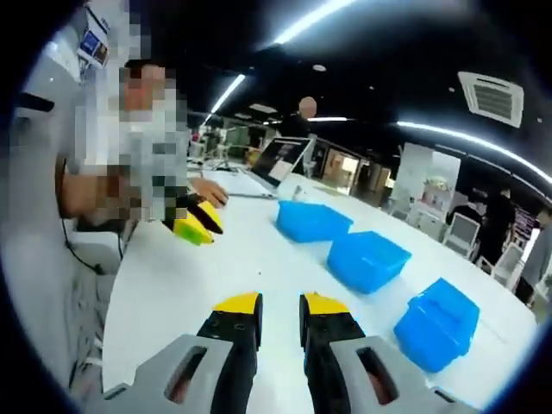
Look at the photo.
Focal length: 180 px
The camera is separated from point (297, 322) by 7.0 inches.
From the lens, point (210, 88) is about 138.9 inches away.
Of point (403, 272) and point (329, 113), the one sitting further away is point (329, 113).
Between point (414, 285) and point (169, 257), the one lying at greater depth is point (414, 285).
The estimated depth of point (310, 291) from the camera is 9.3 inches.
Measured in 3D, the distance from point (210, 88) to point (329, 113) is 121.0 inches.
